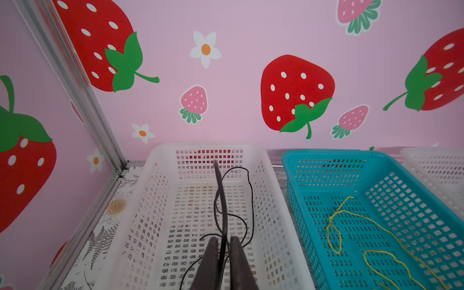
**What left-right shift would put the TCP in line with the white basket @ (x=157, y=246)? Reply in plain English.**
Compared with the fingertips, the white basket @ (x=157, y=246) sits off to the side by 12.8 cm to the left.

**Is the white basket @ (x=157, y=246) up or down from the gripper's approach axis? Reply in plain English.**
To aim directly at the white basket @ (x=157, y=246), the end effector must shift, in its own frame, down.

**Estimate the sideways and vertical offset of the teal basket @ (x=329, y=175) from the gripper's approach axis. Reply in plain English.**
To center the teal basket @ (x=329, y=175) on the tool axis, the gripper moves 26.6 cm to the right and 14.4 cm down.

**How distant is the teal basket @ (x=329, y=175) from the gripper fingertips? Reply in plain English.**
Straight-line range from the fingertips to the teal basket @ (x=329, y=175): 40.8 cm.

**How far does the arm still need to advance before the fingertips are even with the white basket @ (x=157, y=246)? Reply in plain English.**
Projected onto the approach axis, the distance from the fingertips to the white basket @ (x=157, y=246) comes to 14.3 cm.

